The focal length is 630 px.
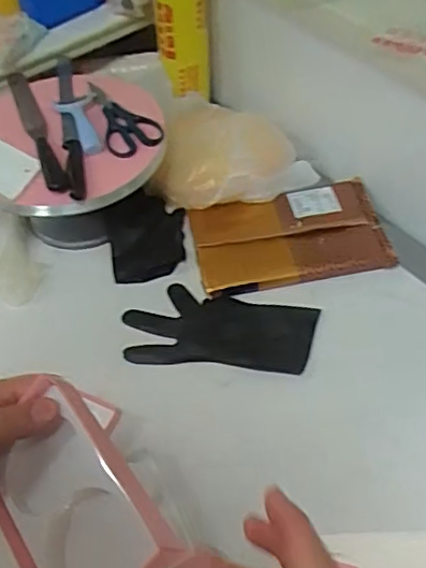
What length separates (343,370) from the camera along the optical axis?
80.0cm

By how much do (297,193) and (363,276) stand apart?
0.167 metres

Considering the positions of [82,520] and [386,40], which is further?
[386,40]

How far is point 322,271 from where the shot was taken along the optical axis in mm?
878

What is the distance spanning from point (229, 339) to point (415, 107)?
16.16 inches

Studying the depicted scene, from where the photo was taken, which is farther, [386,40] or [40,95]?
[40,95]

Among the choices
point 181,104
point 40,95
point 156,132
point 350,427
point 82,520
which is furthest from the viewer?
point 181,104

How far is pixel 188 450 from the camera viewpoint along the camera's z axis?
740 millimetres

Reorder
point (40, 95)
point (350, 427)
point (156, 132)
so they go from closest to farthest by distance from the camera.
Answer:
point (350, 427) < point (156, 132) < point (40, 95)

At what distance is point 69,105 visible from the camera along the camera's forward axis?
91.3 cm

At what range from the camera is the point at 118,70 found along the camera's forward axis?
47.22 inches

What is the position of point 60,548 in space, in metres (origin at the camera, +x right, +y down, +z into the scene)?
(-0.088, 0.153, 0.354)

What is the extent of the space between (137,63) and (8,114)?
0.984ft

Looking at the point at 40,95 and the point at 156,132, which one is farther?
the point at 40,95

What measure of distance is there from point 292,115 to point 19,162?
45.6 centimetres

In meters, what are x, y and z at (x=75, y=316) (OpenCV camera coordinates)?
(-0.194, 0.046, 0.884)

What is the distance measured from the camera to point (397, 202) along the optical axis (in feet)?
3.478

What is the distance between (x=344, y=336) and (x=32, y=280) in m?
0.448

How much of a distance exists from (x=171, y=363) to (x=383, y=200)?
501 mm

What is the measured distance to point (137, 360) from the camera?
2.691 ft

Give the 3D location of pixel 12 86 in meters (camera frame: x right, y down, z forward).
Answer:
(-0.321, -0.314, 1.029)

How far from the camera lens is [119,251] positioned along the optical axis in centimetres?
96.0

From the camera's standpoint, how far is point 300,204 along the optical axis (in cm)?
95.0
